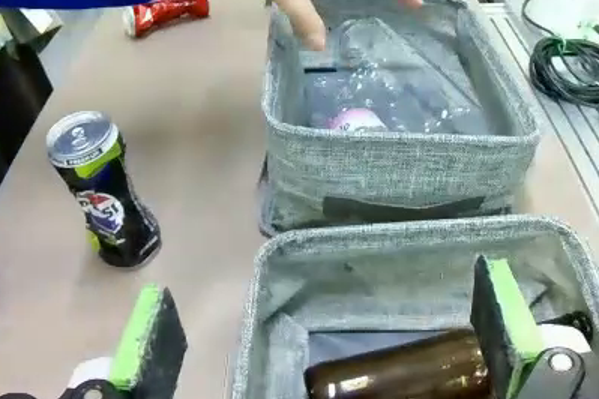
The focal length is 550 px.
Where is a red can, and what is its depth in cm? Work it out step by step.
Position in the image: (143, 18)
Edges: (125, 24), (207, 0)
Size in the image = √((207 − 125)² + (24 − 0)²) = 85 px
Physical size ≈ 12.4 cm
Depth = focal length × physical size / size in the image = 550 × 12.4 / 85 = 80.2 cm
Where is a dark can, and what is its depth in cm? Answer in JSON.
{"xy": [86, 146], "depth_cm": 37.2}
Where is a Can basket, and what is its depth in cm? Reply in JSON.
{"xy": [326, 176], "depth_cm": 39.7}
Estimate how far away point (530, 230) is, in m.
0.356
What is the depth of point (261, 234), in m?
0.461
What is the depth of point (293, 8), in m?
0.442
